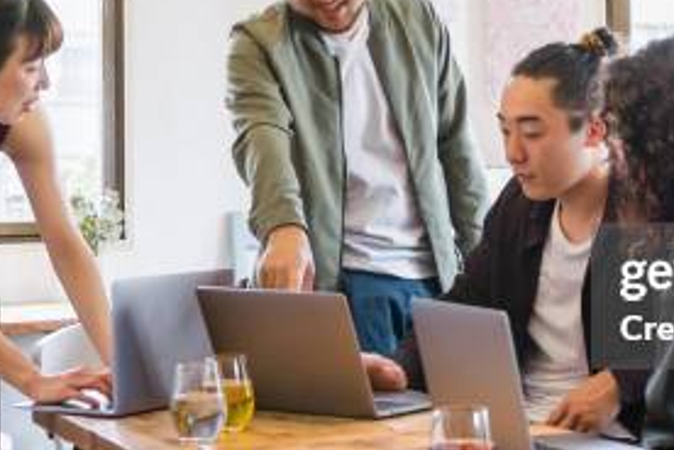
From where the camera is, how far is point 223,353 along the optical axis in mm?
2580

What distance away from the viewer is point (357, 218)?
307cm

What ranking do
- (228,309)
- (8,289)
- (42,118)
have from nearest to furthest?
(228,309), (42,118), (8,289)

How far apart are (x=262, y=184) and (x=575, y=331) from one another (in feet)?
2.00

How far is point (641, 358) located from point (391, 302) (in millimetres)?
668

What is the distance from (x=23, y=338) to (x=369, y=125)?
251 centimetres

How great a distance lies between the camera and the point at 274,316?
244cm

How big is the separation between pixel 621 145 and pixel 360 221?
2.56ft

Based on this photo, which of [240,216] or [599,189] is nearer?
[599,189]

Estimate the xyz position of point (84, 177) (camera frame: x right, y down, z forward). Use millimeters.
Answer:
(-905, -173, 6019)

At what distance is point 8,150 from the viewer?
2951mm

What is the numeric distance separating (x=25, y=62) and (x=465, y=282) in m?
0.83

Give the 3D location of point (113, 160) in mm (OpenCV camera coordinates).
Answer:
(-806, -236, 6051)

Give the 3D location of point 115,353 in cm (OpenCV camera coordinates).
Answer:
(-33, 19, 251)

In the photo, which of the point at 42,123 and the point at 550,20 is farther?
the point at 550,20

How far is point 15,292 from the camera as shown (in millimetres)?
5801

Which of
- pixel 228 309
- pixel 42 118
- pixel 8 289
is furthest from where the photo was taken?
pixel 8 289

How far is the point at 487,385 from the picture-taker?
204 centimetres

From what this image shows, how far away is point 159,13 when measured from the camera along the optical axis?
602cm

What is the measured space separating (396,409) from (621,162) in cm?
51

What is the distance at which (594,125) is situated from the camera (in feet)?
8.87

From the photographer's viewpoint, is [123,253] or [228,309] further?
[123,253]

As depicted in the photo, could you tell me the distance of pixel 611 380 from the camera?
8.06 ft
